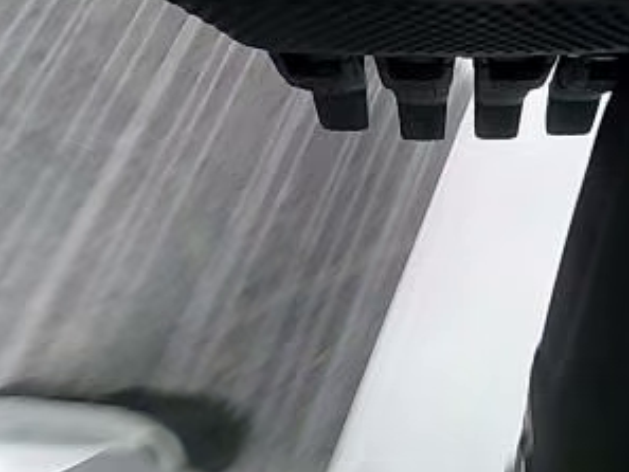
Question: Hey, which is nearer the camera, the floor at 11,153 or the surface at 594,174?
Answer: The surface at 594,174

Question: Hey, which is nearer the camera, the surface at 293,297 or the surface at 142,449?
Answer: The surface at 142,449

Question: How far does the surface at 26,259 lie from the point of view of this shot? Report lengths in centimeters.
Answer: 58.5 cm

